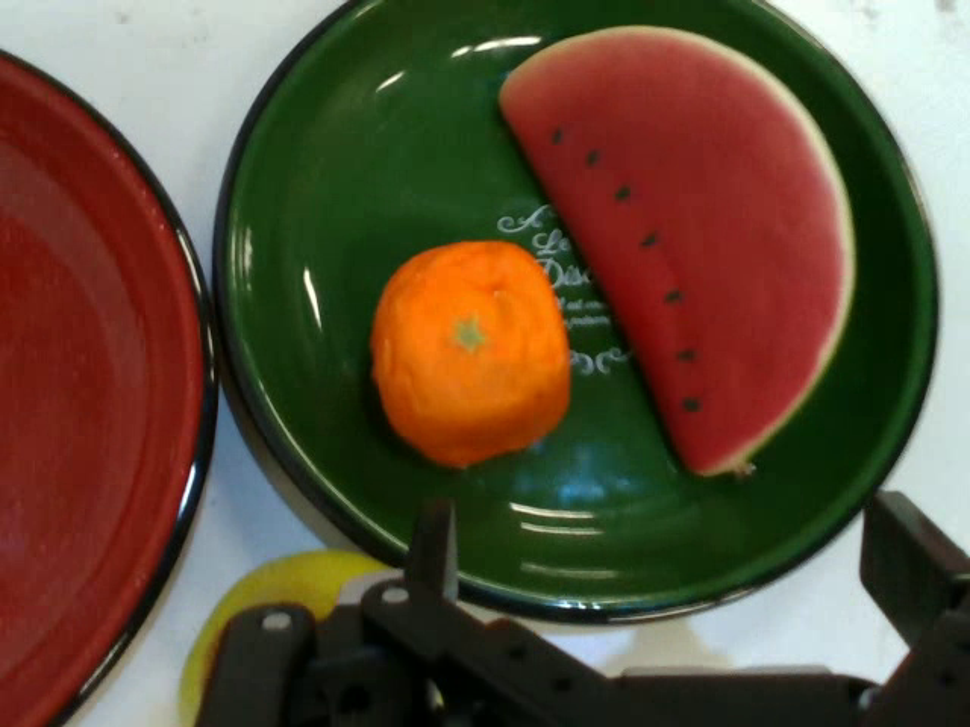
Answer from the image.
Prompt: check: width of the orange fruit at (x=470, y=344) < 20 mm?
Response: no

